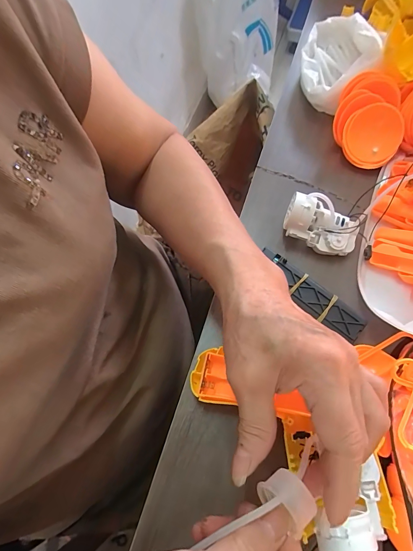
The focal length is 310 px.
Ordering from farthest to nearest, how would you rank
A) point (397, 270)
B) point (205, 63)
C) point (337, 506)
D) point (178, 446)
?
point (205, 63) → point (397, 270) → point (178, 446) → point (337, 506)

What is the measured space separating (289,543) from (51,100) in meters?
0.27

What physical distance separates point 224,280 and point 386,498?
0.18m

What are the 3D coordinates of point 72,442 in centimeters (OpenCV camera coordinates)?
(-9.6, 12.3, 22.6)

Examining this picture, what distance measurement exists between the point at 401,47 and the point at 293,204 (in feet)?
0.77

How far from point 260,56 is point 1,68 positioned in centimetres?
152.0

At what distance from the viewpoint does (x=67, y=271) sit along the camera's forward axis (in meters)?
0.18

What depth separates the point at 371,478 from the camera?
0.18 meters

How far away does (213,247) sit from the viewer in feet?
0.71

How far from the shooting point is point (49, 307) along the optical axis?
17.8 cm

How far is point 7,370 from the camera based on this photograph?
0.16m

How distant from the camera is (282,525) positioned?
146mm

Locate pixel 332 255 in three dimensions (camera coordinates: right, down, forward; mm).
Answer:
(125, -18, 296)

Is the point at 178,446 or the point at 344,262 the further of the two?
the point at 344,262

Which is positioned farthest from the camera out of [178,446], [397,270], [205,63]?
[205,63]

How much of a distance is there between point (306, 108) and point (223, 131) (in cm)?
26.9

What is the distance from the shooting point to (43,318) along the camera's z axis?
0.581 ft

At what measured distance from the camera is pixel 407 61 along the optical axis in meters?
0.37

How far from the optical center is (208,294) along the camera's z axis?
358mm

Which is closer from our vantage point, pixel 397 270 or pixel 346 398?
pixel 346 398

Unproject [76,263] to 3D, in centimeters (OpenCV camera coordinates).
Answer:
(-7.4, -0.5, 19.0)

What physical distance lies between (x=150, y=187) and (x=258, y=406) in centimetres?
19.6

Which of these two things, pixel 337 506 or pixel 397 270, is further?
pixel 397 270
